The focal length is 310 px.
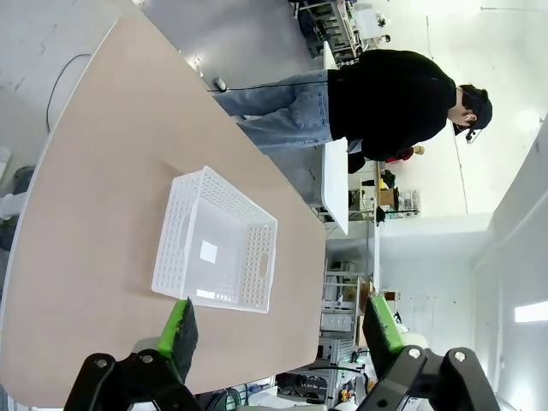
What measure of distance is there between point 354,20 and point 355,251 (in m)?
3.44

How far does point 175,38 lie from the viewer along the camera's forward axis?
166.7 centimetres

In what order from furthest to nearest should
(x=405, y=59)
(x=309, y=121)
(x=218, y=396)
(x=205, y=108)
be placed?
(x=309, y=121)
(x=405, y=59)
(x=218, y=396)
(x=205, y=108)

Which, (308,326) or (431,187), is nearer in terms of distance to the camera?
(308,326)

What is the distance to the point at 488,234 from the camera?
3.88 meters

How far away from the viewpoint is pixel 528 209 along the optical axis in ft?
9.88

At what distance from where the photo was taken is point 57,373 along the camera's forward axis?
0.912ft

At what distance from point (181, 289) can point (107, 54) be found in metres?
0.36

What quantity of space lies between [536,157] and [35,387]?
4.49 meters

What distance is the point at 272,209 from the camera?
2.820 feet

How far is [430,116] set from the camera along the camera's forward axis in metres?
1.05

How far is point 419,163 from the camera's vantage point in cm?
426.2

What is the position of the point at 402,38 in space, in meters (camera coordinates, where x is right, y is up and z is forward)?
(1.996, 2.676, 4.037)

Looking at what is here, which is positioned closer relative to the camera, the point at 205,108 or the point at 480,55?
the point at 205,108

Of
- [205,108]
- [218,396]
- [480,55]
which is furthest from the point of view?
[480,55]

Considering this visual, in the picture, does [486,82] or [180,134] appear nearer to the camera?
[180,134]

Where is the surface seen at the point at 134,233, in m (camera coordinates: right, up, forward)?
(-0.208, -0.035, 0.429)

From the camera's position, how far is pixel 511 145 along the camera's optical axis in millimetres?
3468

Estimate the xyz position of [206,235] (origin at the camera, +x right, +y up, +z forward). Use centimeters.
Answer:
(-12.9, -5.0, 58.8)

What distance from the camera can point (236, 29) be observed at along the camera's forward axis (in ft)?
7.70

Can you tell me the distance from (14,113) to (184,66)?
81.7 centimetres

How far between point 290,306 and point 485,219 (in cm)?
425.4

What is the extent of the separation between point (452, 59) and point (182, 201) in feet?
16.22
